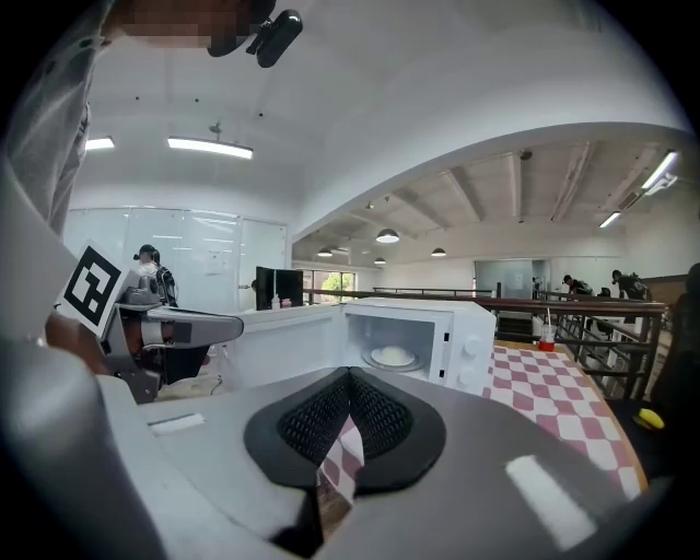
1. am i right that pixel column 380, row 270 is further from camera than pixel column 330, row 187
Yes.
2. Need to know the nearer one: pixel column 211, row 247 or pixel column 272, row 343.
The closer one is pixel column 272, row 343.
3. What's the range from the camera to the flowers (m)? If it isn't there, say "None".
None
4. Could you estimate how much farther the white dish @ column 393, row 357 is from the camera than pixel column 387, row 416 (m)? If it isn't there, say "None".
The white dish @ column 393, row 357 is farther by 0.46 metres.
